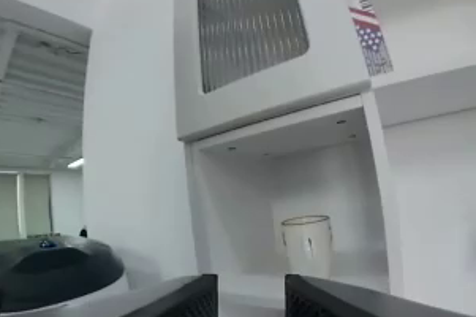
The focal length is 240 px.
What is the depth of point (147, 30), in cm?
92.7
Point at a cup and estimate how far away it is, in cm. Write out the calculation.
Pixel: (306, 244)
Opposite edges: (282, 245), (331, 245)
Apparent span = 331 - 282 = 49 px
Actual span ≈ 7.5 cm
Depth = focal length × actual span / apparent span = 240 × 7.5 / 49 = 36.7 cm
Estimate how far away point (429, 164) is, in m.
0.415
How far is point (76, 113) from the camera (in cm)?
267.7
